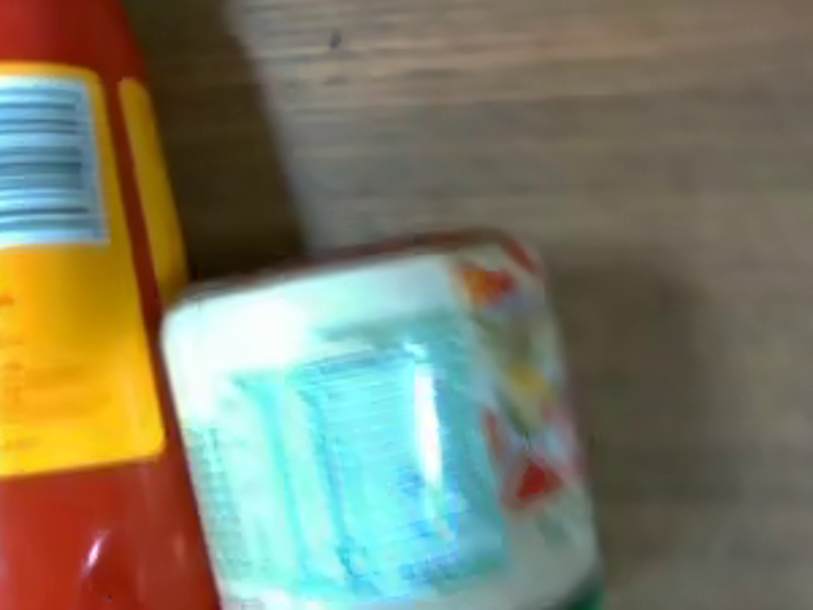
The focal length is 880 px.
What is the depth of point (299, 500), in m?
0.13
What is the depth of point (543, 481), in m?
0.13
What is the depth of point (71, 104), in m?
0.15
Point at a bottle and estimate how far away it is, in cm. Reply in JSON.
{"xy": [378, 424], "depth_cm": 12.4}
